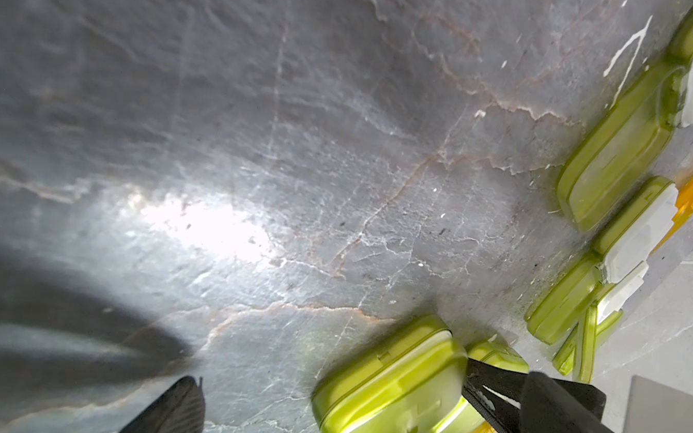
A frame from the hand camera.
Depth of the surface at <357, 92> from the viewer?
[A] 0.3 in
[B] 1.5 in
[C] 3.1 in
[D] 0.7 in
C
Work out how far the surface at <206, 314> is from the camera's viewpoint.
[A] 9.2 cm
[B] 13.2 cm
A
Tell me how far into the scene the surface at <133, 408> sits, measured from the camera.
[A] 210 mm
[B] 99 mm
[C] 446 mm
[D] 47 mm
B
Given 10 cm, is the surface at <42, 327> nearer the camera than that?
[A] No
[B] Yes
B
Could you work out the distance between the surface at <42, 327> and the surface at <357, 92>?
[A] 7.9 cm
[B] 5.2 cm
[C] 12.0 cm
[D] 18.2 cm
A
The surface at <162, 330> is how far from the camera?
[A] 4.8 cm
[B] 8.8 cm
B
